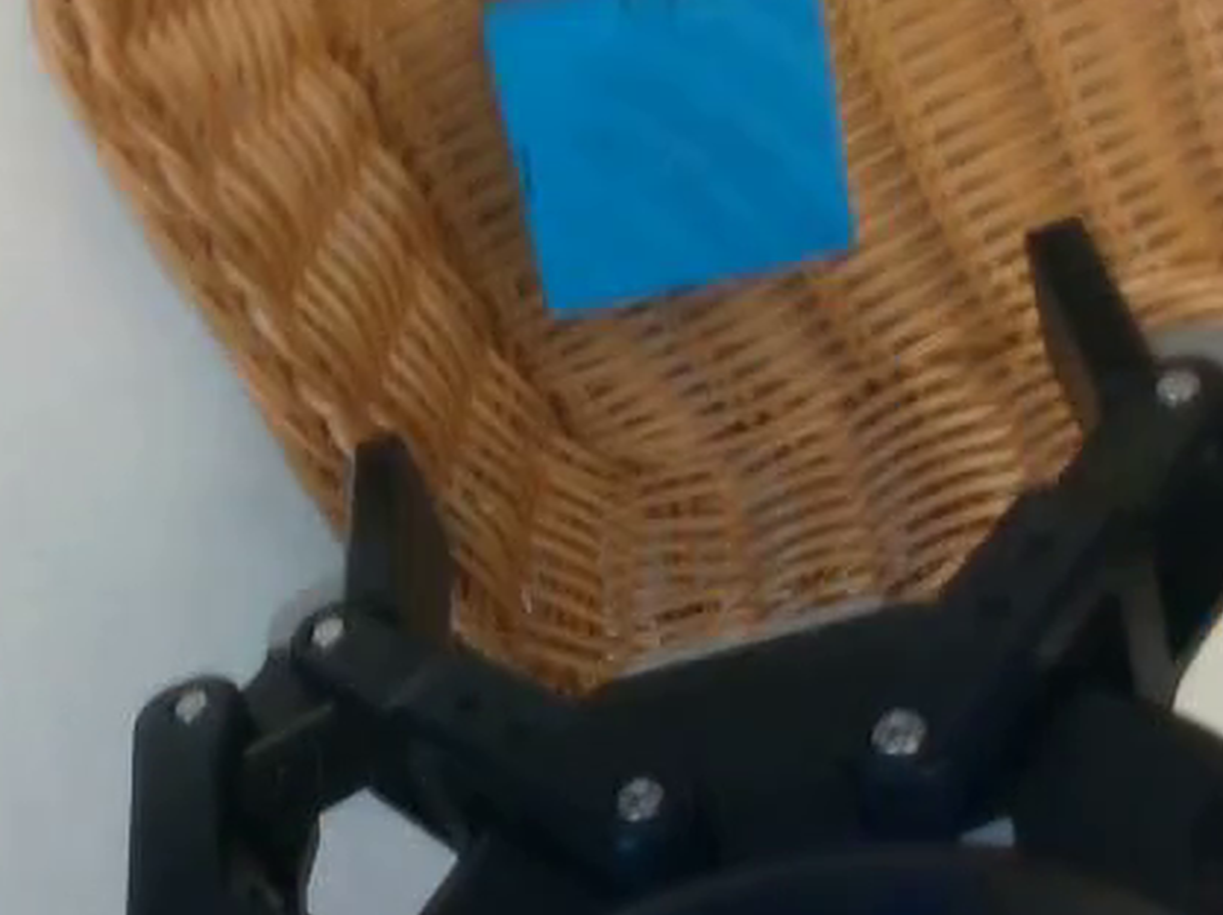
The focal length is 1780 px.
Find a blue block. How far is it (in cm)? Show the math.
Pixel: (664, 48)
Endpoints: (510, 142), (831, 70)
Size in pixels = √((831 - 510)² + (142 - 70)²) = 329 px
Physical size ≈ 4.9 cm
Depth = focal length × physical size / size in pixels = 1780 × 4.9 / 329 = 26.5 cm
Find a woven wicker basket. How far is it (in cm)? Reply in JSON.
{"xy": [664, 473], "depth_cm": 36.4}
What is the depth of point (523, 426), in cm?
35.5
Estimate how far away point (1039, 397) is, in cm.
32.9
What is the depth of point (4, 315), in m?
0.377
